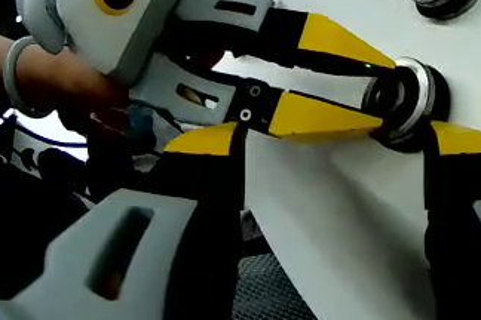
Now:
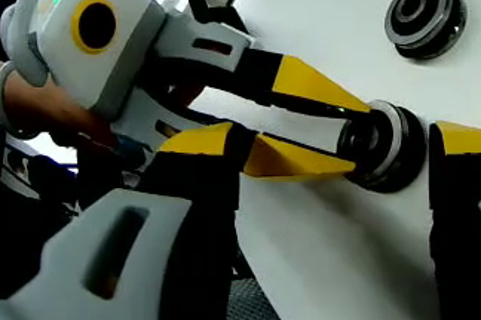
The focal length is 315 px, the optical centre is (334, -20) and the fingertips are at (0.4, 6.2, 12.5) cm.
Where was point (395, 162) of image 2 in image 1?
[420, 119]
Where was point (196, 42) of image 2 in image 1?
[219, 4]
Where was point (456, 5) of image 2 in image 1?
out of view
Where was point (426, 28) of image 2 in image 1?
out of view
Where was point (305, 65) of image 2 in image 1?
[331, 22]
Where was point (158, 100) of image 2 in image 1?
[179, 63]
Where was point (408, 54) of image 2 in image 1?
[429, 13]
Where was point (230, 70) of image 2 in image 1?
[255, 30]
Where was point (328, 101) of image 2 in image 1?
[355, 57]
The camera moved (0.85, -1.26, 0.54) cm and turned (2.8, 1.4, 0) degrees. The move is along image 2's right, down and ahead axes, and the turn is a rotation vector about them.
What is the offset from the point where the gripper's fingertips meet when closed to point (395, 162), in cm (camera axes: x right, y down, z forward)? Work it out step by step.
Match in image 1: (420, 119)
Lens distortion: too large to triangulate
Estimated depth ≈ 11.1 cm
Right of the camera ≈ 2.5 cm
Down from the camera ≈ 7.4 cm
Offset = (right, down, depth) − fingertips = (2.5, 7.4, 11.1) − (0.4, 6.2, 12.5) = (2.1, 1.2, -1.4) cm
Would closing now pinch that exact spot? maybe
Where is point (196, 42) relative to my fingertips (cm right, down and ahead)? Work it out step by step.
Match in image 1: (219, 4)
Lens distortion: too large to triangulate
Estimated depth ≈ 15.9 cm
Right of the camera ≈ -7.5 cm
Down from the camera ≈ 3.4 cm
Offset = (right, down, depth) − fingertips = (-7.5, 3.4, 15.9) − (0.4, 6.2, 12.5) = (-7.9, -2.8, 3.4) cm
Would closing now pinch that exact spot? no
